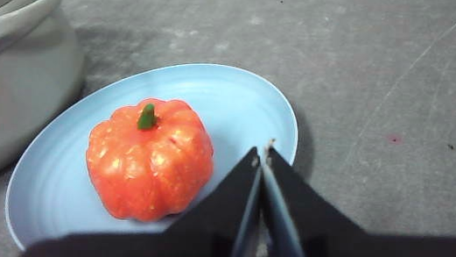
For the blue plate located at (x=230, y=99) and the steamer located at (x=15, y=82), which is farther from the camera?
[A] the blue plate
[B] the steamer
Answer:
[A]
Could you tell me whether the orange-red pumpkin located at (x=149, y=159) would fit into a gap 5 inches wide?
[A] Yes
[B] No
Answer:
[A]
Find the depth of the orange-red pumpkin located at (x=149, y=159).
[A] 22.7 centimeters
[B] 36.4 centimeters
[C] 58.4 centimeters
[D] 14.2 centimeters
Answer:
[A]
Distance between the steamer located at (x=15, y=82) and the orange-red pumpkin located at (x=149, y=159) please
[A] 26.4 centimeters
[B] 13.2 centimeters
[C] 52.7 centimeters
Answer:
[B]
